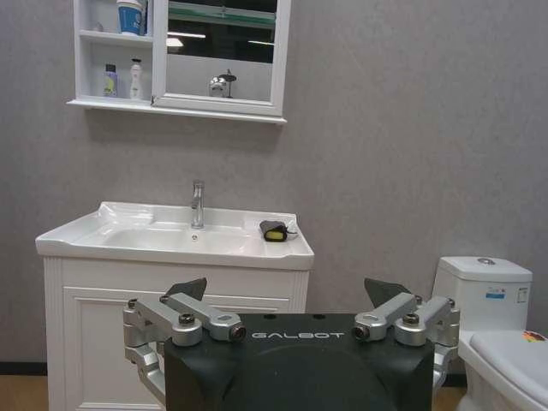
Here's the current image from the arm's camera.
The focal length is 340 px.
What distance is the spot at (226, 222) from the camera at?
138.4 centimeters
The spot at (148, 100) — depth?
124.9 centimeters
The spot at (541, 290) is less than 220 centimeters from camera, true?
yes
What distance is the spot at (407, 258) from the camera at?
152.4 centimeters
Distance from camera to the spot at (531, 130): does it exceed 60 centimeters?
yes
